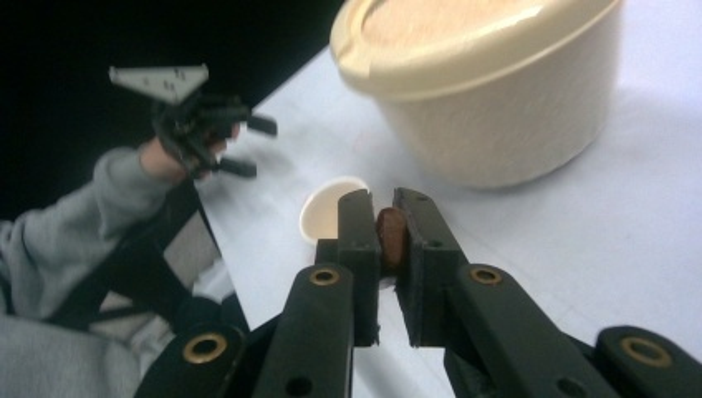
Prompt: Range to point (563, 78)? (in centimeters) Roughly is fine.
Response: 21 cm.

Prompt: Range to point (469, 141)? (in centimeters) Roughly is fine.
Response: 24 cm.

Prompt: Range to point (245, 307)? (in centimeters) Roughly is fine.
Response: 36 cm.

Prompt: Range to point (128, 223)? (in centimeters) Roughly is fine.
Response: 48 cm.

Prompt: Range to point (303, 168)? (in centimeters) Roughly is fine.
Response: 46 cm.

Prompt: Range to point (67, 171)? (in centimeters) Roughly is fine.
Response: 109 cm.

